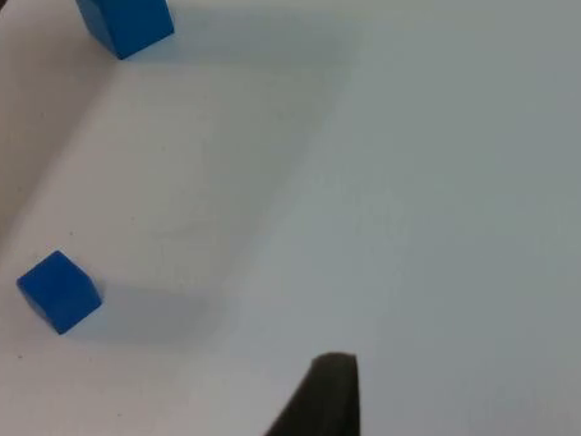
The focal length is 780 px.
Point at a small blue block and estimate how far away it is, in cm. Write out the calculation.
Position in the image: (60, 293)
Edges: (39, 263), (82, 320)
Apparent size = √((82 - 39)² + (320 - 263)²) = 71 px
Physical size ≈ 4.0 cm
Distance from the camera = focal length · physical size / apparent size = 780 · 4.0 / 71 = 43.9 cm
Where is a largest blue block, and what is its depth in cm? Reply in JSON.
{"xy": [120, 3], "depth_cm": 57.0}
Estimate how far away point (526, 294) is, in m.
0.458
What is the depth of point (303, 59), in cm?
59.8
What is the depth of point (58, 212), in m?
0.500
